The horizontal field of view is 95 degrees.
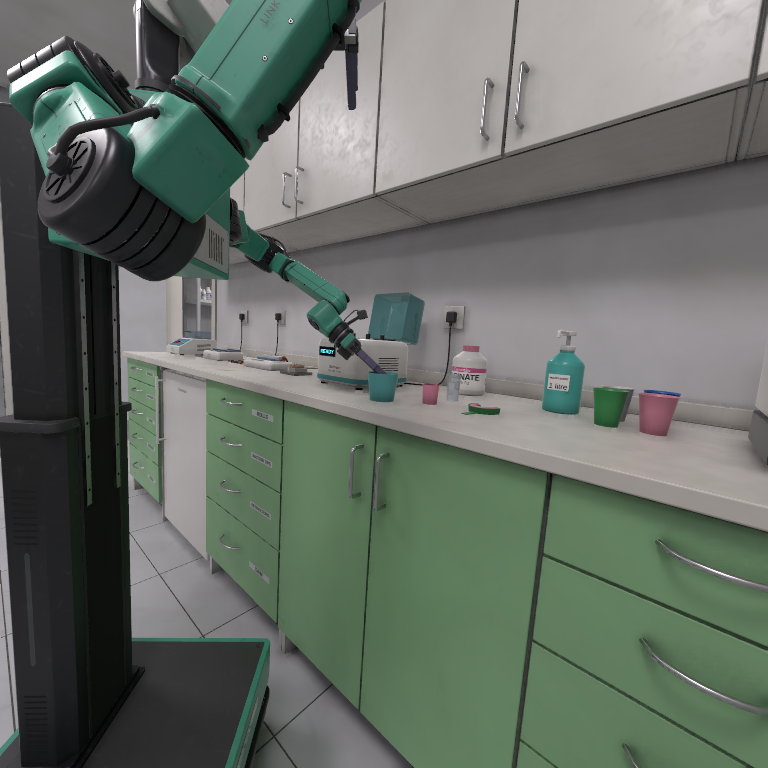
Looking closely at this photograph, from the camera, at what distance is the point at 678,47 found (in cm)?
63.7

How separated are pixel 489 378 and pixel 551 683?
0.839m

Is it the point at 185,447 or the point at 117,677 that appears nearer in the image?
the point at 117,677

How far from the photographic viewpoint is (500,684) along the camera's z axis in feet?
2.089

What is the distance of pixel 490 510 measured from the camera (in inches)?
24.92

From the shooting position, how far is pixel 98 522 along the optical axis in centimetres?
65.5

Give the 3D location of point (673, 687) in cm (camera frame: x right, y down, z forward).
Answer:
(38.7, 40.6, 47.2)

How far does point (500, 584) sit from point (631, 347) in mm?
740

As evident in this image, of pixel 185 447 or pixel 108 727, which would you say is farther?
pixel 185 447

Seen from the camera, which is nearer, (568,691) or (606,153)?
(568,691)

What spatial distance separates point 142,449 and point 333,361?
5.158 feet

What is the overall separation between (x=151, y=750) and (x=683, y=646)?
3.033 feet

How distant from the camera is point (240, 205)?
66.48 inches

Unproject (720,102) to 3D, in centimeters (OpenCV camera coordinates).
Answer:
(60.7, -50.8, 63.7)

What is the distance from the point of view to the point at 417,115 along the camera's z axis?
1009 millimetres

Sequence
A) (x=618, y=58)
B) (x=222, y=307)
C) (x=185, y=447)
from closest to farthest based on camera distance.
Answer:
(x=618, y=58), (x=185, y=447), (x=222, y=307)

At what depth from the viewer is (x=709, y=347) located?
2.839 feet

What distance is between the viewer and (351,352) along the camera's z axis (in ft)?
3.038

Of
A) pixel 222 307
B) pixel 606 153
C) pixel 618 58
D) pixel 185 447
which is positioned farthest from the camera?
pixel 222 307

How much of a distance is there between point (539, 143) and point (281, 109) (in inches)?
29.24

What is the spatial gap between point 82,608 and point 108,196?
2.420 feet

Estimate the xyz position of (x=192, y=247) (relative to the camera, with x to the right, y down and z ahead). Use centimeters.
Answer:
(-16.5, -11.8, 30.5)

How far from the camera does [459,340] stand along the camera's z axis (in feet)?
4.309
